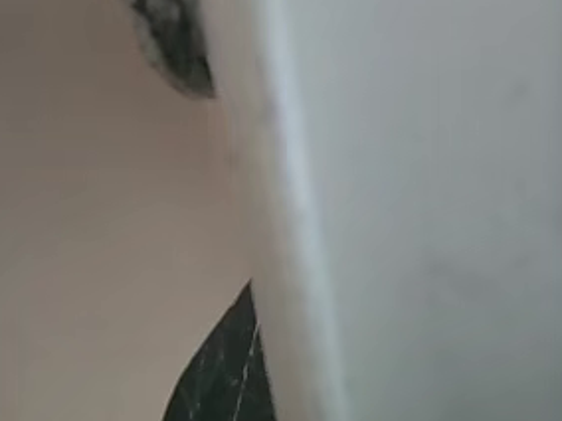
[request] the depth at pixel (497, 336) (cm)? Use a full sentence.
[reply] From the lens, pixel (497, 336) is about 5.5 centimeters away.
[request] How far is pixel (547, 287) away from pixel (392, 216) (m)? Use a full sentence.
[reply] Pixel (547, 287) and pixel (392, 216) sit about 0.012 meters from each other.
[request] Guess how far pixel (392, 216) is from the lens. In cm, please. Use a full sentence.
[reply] The estimated depth of pixel (392, 216) from the camera is 5.4 centimeters.
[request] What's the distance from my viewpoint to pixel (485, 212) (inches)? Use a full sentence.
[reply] Pixel (485, 212) appears at a camera distance of 2.1 inches.
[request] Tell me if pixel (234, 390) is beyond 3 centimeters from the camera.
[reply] yes
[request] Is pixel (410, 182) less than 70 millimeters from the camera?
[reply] yes
